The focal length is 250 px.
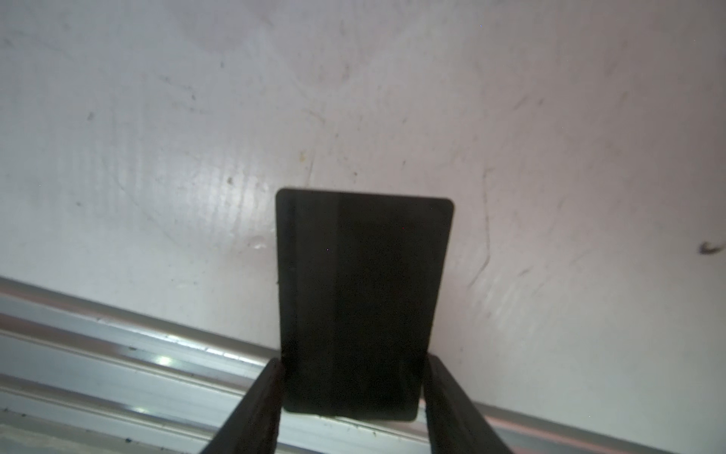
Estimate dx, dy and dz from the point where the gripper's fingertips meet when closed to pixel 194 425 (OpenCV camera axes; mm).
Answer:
(-65, 30, 15)

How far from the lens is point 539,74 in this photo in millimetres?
65

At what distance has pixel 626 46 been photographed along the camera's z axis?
0.062m

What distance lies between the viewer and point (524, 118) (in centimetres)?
6.8

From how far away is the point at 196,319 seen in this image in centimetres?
9.2

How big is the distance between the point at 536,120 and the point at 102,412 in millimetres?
189

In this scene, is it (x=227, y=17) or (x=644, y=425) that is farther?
(x=644, y=425)

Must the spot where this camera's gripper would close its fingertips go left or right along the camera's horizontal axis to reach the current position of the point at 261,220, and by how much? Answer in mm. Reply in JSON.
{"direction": "left", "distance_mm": 26}

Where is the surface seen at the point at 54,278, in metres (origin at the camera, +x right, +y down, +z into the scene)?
(-0.103, 0.017, 0.089)

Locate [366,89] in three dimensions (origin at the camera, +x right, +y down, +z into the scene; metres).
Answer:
(0.005, -0.033, 0.067)

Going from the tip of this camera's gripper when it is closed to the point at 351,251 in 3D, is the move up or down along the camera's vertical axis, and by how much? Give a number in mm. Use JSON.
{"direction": "up", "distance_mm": 43}

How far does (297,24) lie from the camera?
0.063 metres

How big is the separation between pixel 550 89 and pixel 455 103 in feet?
0.079

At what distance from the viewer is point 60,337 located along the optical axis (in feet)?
0.317

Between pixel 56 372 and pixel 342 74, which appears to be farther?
pixel 56 372

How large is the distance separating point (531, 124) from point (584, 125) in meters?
0.014

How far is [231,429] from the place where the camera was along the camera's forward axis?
0.062 metres

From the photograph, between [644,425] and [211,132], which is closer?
[211,132]

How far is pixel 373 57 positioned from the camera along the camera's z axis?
65 mm

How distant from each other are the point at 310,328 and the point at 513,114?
3.35 inches

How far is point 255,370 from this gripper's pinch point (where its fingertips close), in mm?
35

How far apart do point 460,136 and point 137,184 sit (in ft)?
0.313

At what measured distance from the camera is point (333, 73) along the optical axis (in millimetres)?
66

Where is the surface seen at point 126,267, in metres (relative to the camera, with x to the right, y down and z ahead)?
(-0.075, 0.013, 0.086)

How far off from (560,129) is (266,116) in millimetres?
80
